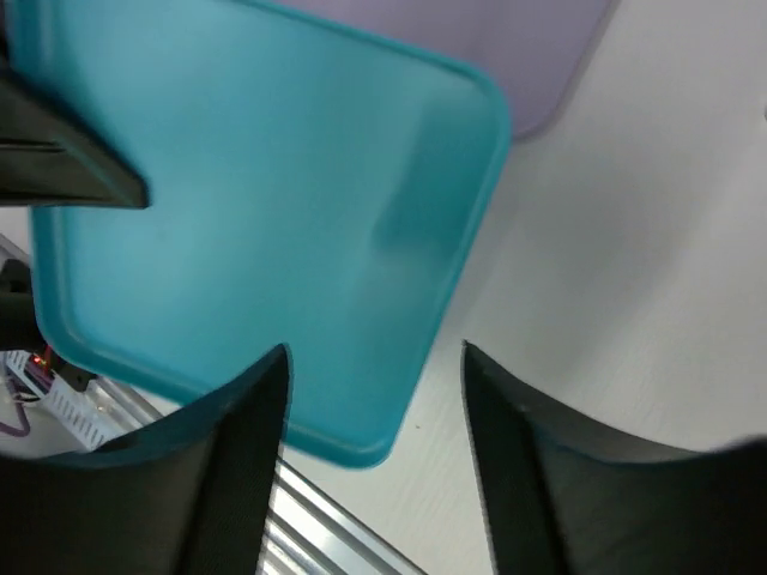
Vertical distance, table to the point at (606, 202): 0.0 centimetres
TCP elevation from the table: 21.2 centimetres
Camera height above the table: 35.0 centimetres
